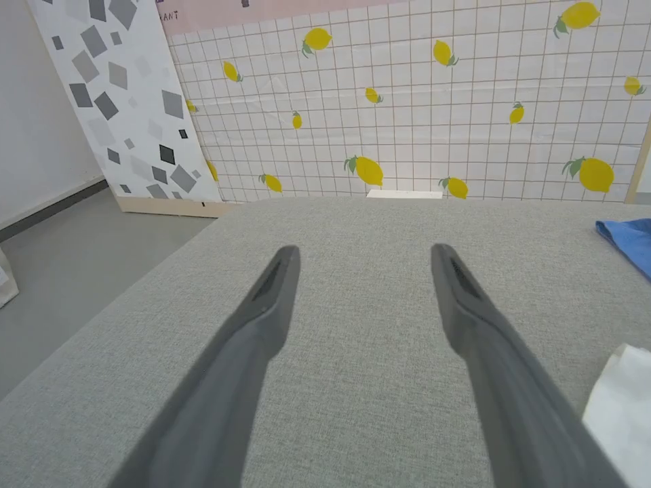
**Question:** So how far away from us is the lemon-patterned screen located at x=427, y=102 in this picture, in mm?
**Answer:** 804mm.

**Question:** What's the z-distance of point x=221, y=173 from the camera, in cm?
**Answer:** 117.5cm.

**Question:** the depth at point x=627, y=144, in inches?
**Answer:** 27.2in.

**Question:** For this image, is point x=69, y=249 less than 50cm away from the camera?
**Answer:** No.

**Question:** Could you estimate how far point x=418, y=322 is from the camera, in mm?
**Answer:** 251mm.

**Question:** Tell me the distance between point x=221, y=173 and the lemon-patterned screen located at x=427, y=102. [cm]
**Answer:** 73.3cm.

